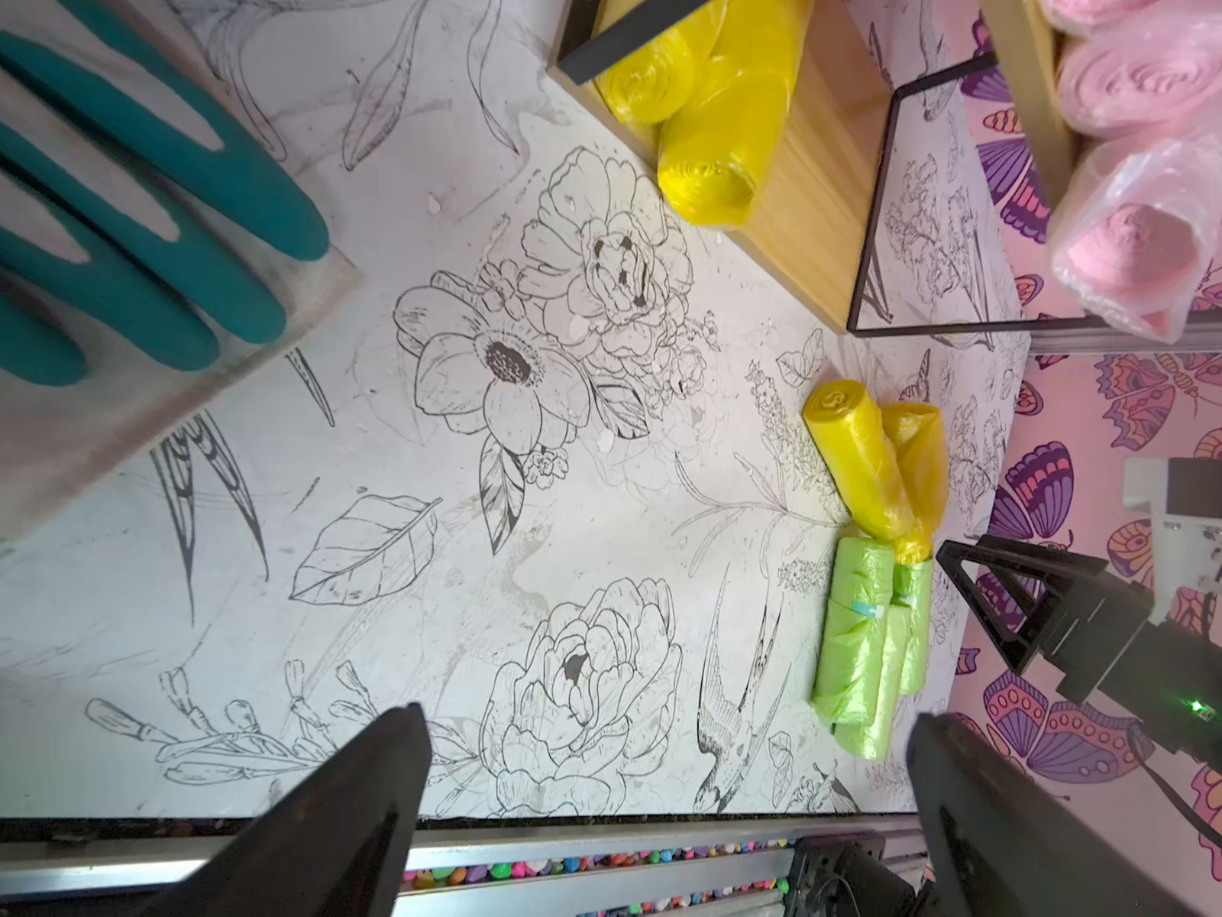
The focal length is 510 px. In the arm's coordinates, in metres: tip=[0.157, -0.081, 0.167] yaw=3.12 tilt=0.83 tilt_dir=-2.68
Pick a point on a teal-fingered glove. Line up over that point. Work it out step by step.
Teal-fingered glove: at (67, 218)
Where the gripper would land: (395, 547)
Error right in the image ≈ -0.076 m
Error up in the image ≈ 0.099 m
Image right, in the arm's axes = (cos(yaw), sin(yaw)) = (cos(3.12), sin(3.12)) = (-1.000, 0.022)
Image up, in the arm's axes = (-sin(yaw), cos(yaw)) = (-0.022, -1.000)
Move = error right · image right + error up · image up = -0.076 · (-1.000, 0.022) + 0.099 · (-0.022, -1.000) = (0.074, -0.101) m
Goal = tip + move = (0.157, -0.081) + (0.074, -0.101) = (0.231, -0.182) m
Length of the move = √(0.074² + (-0.101)²) = 0.125 m
Lined up before the move (within 0.02 m)? 0.125 ≥ 0.02, so no
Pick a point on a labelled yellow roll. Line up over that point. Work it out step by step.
Labelled yellow roll: at (648, 84)
Where the gripper would land: (395, 547)
Error right in the image ≈ 0.097 m
Error up in the image ≈ 0.182 m
Image right, in the arm's axes = (cos(yaw), sin(yaw)) = (cos(3.12), sin(3.12)) = (-1.000, 0.022)
Image up, in the arm's axes = (-sin(yaw), cos(yaw)) = (-0.022, -1.000)
Move = error right · image right + error up · image up = 0.097 · (-1.000, 0.022) + 0.182 · (-0.022, -1.000) = (-0.101, -0.180) m
Goal = tip + move = (0.157, -0.081) + (-0.101, -0.180) = (0.056, -0.261) m
Length of the move = √((-0.101)² + (-0.180)²) = 0.206 m
Lined up before the move (within 0.02 m)? 0.206 ≥ 0.02, so no
